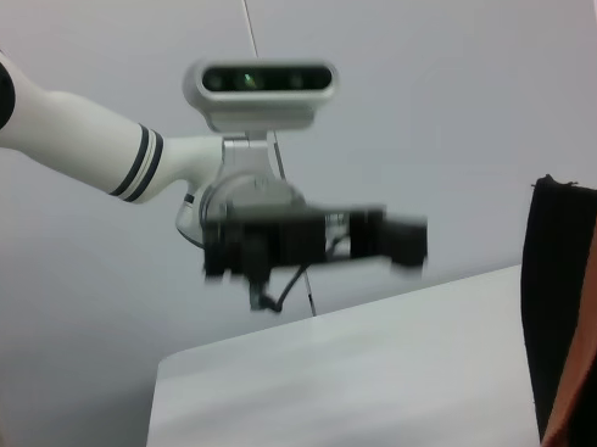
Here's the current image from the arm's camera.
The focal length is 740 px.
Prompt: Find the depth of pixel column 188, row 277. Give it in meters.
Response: 0.861 meters

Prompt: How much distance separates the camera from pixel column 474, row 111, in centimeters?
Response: 87.0 centimeters

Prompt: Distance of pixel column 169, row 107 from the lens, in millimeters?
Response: 826 millimeters

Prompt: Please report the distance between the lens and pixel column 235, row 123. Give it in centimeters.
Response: 51.6 centimeters

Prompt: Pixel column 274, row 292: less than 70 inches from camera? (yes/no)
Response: Yes

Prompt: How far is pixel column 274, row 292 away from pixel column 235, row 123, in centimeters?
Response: 39.1 centimeters

